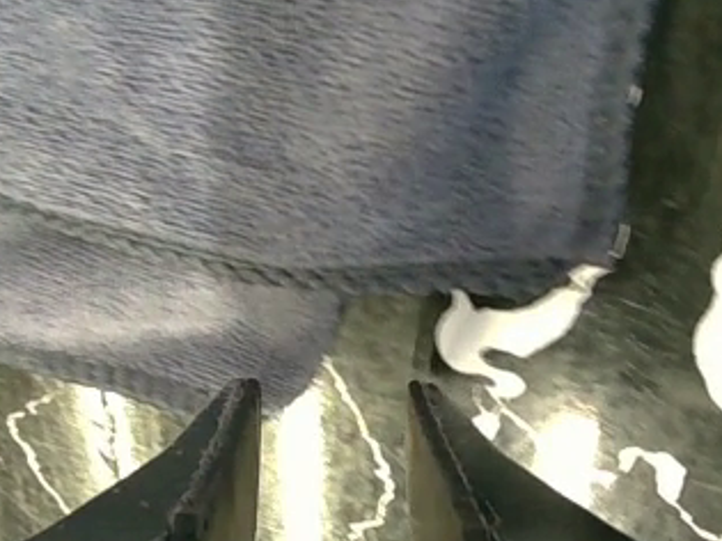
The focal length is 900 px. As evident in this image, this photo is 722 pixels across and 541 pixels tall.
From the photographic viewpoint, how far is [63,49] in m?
0.138

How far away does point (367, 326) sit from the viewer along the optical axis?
15.3cm

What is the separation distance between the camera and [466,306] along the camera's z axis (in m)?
0.145

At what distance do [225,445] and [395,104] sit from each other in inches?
2.08

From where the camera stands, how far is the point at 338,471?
17.4 cm

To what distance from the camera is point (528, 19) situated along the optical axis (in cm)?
11.7

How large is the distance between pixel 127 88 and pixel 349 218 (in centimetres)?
4.0

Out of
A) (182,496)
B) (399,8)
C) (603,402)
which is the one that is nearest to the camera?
(182,496)

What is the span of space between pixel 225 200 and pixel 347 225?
0.064 feet

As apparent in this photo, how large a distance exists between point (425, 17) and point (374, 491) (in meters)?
0.094

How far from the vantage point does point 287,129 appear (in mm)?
133

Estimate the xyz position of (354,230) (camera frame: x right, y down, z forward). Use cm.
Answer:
(-0.1, -0.6, 13.7)

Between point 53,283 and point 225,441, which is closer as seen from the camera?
point 225,441

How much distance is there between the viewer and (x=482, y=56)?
12.1cm

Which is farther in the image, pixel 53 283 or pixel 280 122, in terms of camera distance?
pixel 53 283

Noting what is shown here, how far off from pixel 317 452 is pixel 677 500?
0.066 m

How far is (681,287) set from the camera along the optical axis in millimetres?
133

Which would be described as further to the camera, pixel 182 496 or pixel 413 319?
pixel 413 319

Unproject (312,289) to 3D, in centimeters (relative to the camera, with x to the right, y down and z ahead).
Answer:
(-0.8, 0.3, 14.4)

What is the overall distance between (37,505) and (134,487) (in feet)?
0.416

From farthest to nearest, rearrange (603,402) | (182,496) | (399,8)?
(603,402) > (399,8) > (182,496)

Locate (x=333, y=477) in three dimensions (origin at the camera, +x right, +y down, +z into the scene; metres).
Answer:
(-0.005, 0.041, 0.175)

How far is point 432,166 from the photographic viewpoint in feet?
0.430
